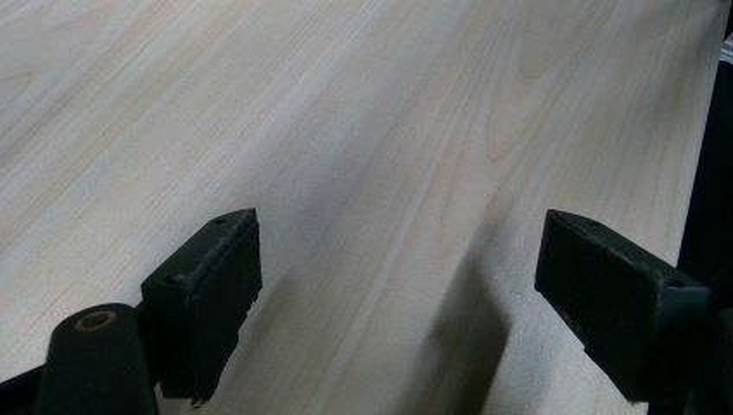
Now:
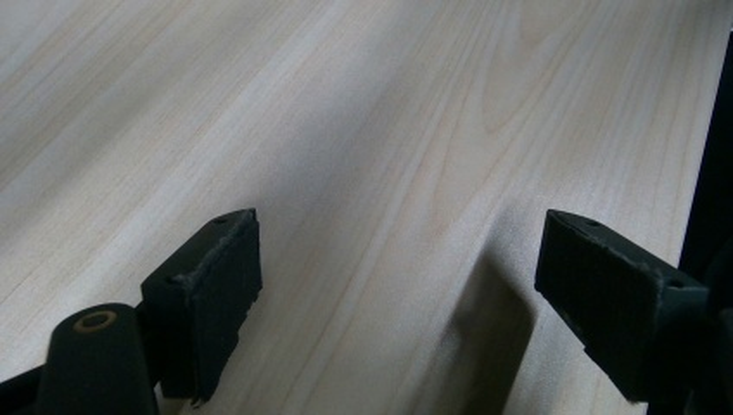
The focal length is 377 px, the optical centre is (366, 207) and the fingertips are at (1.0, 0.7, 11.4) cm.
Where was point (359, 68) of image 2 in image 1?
[371, 101]
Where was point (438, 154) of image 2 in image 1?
[443, 182]
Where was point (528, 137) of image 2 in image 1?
[528, 166]
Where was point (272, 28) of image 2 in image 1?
[290, 63]
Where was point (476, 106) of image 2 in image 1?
[479, 137]
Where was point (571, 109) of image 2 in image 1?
[569, 139]
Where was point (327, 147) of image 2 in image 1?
[340, 175]
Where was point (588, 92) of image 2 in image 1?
[585, 124]
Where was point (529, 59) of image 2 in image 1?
[529, 93]
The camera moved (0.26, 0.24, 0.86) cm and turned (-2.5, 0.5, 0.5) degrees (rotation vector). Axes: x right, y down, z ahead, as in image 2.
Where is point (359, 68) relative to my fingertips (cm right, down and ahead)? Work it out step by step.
In image 1: (371, 101)
Lens distortion: small
With the camera's turn undone = (371, 101) rotated by (2.5, -0.5, -0.5) degrees = (367, 83)
Shift in y = 83 - 68 = 15 px
Pixels from centre = 83 - 207 = -124 px
Depth = (focal length * move down - pixels from centre * move ahead) / shift = (377 * 0.24 - (-124) * 0.86) / 15 = (90.48 - (-106.64)) / 15 = 197.12 / 15 = 13.1 cm
Right of the camera = (x - centre x) * depth / focal length = (359 - 366) * 13.1 / 377 = -0.2 cm
Down from the camera = (y - centre y) * depth / focal length = (68 - 207) * 13.1 / 377 = -4.8 cm
Offset = (right, down, depth) - fingertips = (-0.2, -4.8, 13.1) - (1.0, 0.7, 11.4) = (-1.2, -5.5, 1.7) cm
Is that point where the fingertips would close? no
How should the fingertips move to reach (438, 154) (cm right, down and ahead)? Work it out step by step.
In image 1: (443, 182)
Lens distortion: small
With the camera's turn undone = (443, 182) rotated by (2.5, -0.5, -0.5) degrees = (440, 165)
Shift in y = 165 - 154 = 11 px
Pixels from centre = 165 - 207 = -42 px
Depth = (focal length * move down - pixels from centre * move ahead) / shift = (377 * 0.24 - (-42) * 0.86) / 11 = (90.48 - (-36.12)) / 11 = 126.6 / 11 = 11.5 cm
Right of the camera = (x - centre x) * depth / focal length = (438 - 366) * 11.5 / 377 = 2.2 cm
Down from the camera = (y - centre y) * depth / focal length = (154 - 207) * 11.5 / 377 = -1.6 cm
Offset = (right, down, depth) - fingertips = (2.2, -1.6, 11.5) - (1.0, 0.7, 11.4) = (1.2, -2.3, 0.1) cm
Is that point where the fingertips would close? no
